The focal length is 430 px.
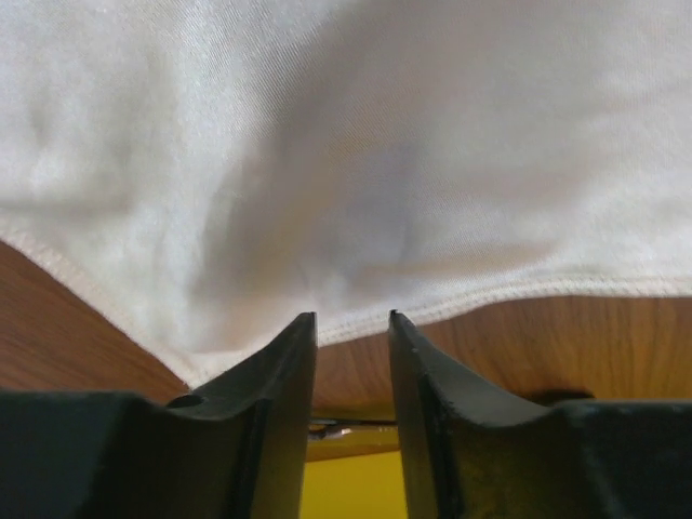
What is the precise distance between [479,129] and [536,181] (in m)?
0.025

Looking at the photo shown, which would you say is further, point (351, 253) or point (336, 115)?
point (351, 253)

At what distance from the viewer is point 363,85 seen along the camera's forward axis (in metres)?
0.097

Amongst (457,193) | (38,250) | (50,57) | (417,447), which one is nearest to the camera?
(417,447)

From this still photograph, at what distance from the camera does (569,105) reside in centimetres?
10.0

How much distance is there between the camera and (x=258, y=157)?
112 millimetres

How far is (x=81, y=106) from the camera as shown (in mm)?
102

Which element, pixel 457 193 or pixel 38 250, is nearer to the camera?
pixel 457 193

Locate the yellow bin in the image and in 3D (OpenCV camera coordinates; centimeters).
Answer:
(346, 488), at (-0.5, 14.7, 28.1)

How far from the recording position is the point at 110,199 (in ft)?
0.405

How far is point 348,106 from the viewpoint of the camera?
0.101m

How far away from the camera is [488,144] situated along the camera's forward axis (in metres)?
0.108

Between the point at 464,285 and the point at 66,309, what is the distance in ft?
0.513

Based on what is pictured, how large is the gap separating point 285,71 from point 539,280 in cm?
11.1

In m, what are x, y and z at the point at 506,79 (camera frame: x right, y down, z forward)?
(0.034, -0.042, 0.095)

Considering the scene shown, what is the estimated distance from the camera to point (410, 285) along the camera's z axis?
0.153m

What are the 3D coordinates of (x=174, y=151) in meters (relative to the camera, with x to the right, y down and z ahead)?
(-0.047, -0.030, 0.111)
